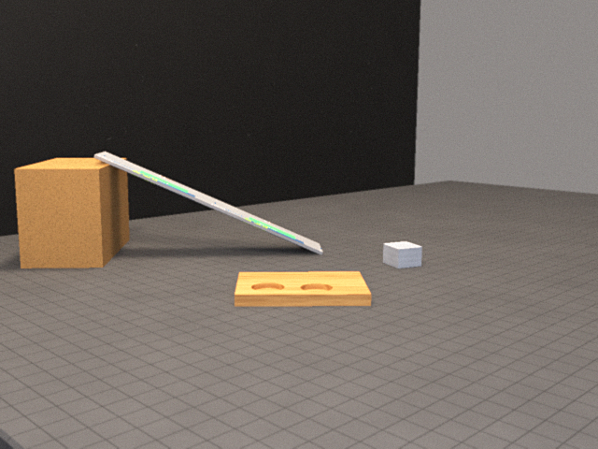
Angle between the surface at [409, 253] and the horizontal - 90°
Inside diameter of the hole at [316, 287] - 2.5 centimetres
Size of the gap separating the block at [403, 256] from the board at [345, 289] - 6.5 centimetres
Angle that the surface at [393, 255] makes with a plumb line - 0°
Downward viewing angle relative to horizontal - 10°
